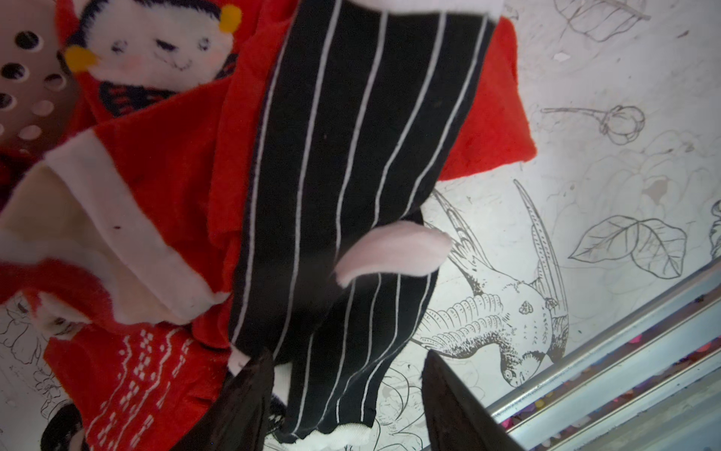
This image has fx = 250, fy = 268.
depth of the surface at (x=200, y=158):
3.8 in
viewer distance to the surface at (x=629, y=262):
6.0 in
measured depth of the surface at (x=643, y=407):
6.6 in
distance from camera to the surface at (x=307, y=236):
3.7 in
the surface at (x=117, y=115) camera range:
3.8 in
